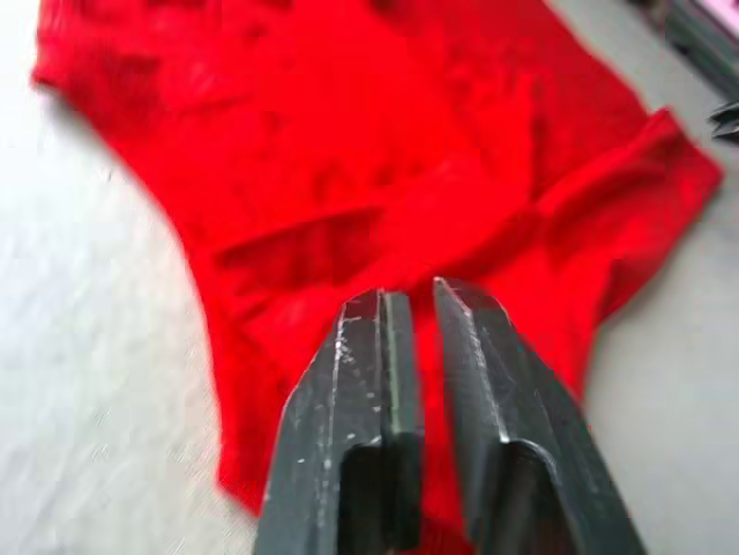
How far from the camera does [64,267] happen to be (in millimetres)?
120

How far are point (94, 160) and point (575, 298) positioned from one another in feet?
0.559

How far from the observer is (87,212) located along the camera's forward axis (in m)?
0.130

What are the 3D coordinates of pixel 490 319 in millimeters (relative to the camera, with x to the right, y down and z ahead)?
(20, 7, 74)

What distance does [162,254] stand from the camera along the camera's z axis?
126 millimetres

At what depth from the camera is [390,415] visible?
0.200 feet

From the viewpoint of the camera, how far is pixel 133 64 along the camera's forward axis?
0.498 feet

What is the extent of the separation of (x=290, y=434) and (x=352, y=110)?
16.4cm

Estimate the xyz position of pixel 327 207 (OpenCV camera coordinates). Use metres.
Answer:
(-0.015, -0.023, 0.156)

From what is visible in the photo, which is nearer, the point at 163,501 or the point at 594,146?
the point at 163,501

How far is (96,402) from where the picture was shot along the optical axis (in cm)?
10.4

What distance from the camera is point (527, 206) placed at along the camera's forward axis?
19.9 centimetres

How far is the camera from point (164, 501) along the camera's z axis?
0.320ft

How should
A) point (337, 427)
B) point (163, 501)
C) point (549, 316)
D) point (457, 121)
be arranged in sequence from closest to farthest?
point (337, 427) → point (163, 501) → point (549, 316) → point (457, 121)

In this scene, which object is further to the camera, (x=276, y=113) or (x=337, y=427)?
(x=276, y=113)

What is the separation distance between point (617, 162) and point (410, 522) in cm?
24.9

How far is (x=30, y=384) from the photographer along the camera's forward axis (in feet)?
0.328

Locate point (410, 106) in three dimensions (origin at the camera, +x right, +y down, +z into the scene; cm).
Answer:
(1.9, -8.0, 21.5)

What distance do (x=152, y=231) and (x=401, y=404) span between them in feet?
0.313

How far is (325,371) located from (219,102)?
0.132 meters

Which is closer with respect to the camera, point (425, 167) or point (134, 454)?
point (134, 454)

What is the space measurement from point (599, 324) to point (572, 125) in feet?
0.467

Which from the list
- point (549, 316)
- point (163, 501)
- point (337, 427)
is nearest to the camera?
point (337, 427)
